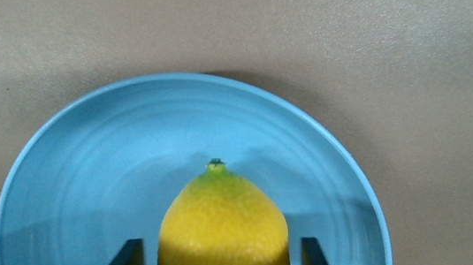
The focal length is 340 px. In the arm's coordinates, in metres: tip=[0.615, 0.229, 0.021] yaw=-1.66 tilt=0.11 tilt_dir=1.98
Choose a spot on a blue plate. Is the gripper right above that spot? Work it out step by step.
Blue plate: at (93, 167)
Going straight down, the gripper lands at: (222, 248)
Error right in the image: about -0.073 m
Error up in the image: about 0.033 m
Image right, in the arm's axes = (cos(yaw), sin(yaw)) = (cos(-1.66), sin(-1.66)) = (-0.089, -0.996)
Image up, in the arm's axes = (-sin(yaw), cos(yaw)) = (0.996, -0.089)
Move = error right * image right + error up * image up = -0.073 * (-0.089, -0.996) + 0.033 * (0.996, -0.089) = (0.039, 0.070) m
Target = tip + move = (0.615, 0.229) + (0.039, 0.070) = (0.654, 0.299) m
Length of the move = sqrt(0.039^2 + 0.070^2) = 0.080 m
Lined up (within 0.02 m)? 0.080 >= 0.02, so no
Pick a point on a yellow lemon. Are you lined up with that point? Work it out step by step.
Yellow lemon: at (225, 220)
Going straight down, the gripper lands at: (222, 248)
Error right in the image: about 0.005 m
Error up in the image: about 0.026 m
Image right, in the arm's axes = (cos(yaw), sin(yaw)) = (cos(-1.66), sin(-1.66)) = (-0.089, -0.996)
Image up, in the arm's axes = (-sin(yaw), cos(yaw)) = (0.996, -0.089)
Move = error right * image right + error up * image up = 0.005 * (-0.089, -0.996) + 0.026 * (0.996, -0.089) = (0.025, -0.007) m
Target = tip + move = (0.615, 0.229) + (0.025, -0.007) = (0.640, 0.222) m
Length of the move = sqrt(0.025^2 + (-0.007)^2) = 0.026 m
Lined up (within 0.02 m)? 0.026 >= 0.02, so no
